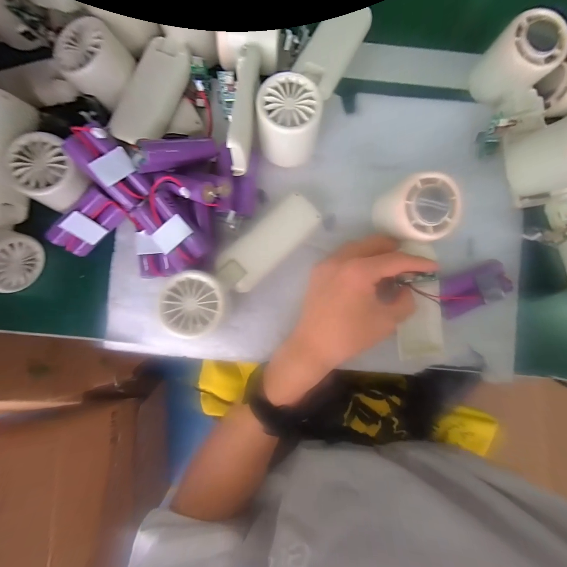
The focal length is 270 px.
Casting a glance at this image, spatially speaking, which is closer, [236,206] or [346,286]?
[346,286]

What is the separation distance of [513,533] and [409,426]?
0.129 m

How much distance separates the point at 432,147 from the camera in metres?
0.278

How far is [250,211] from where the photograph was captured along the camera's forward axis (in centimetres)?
26.2

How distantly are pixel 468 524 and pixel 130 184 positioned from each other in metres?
0.381

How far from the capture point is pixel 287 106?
0.220 m

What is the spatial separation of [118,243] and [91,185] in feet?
0.181

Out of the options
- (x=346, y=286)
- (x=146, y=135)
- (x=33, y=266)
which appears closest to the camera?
(x=346, y=286)

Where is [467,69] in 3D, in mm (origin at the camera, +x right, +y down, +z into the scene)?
(190, -221, 277)

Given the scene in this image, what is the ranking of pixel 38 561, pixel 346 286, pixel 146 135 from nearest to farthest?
1. pixel 346 286
2. pixel 146 135
3. pixel 38 561

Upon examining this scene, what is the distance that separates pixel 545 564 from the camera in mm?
168

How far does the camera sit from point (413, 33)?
2.101 feet

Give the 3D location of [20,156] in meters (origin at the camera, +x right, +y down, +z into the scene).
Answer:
(-0.214, -0.103, 0.217)

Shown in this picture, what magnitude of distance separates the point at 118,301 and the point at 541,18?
0.459 m

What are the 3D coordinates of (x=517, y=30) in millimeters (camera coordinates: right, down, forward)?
(208, -225, 237)

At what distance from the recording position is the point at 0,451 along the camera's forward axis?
1.528ft

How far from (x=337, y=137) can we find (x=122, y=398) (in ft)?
2.516

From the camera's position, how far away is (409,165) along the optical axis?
0.277 m

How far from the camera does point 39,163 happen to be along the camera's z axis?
0.722ft

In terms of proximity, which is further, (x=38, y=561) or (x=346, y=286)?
(x=38, y=561)

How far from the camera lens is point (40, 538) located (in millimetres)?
529

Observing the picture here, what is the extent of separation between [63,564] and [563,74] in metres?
1.094

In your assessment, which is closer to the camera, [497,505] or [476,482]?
[497,505]
